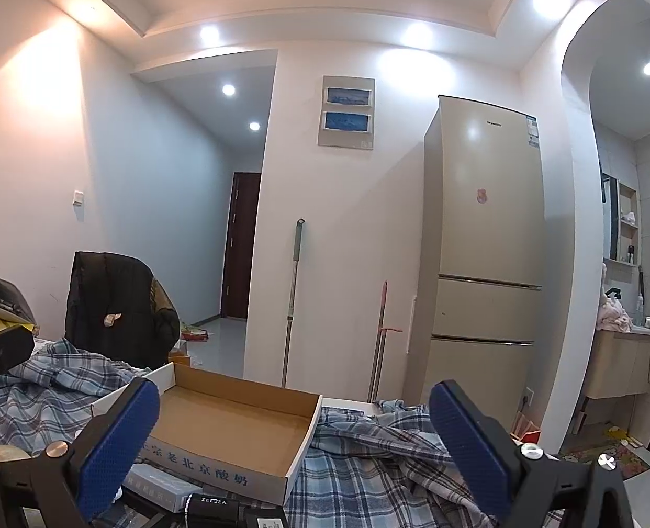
Prompt: am i right that pixel x=277, y=220 is further from camera than pixel x=239, y=340
Response: no

Prompt: Need depth of pixel x=454, y=89 from the camera. Measure in cm. Reply in plain English.
Response: Close to 175 cm.

Prompt: How far off is pixel x=110, y=40 from whoever took this picture in cm? Reply in plain English.
Response: Roughly 154 cm.

Prompt: What's the depth to pixel x=315, y=122 in cm? Reply in plain English.
Response: About 182 cm.

Prompt: Guess how far pixel x=62, y=201 is from the lens. Measure in cm. Reply in plain English.
Response: 154 cm, roughly.

Prompt: Tell me the distance from the viewpoint to pixel x=393, y=122. Measure in cm. Reply in plain English.
Response: It's 178 cm away.

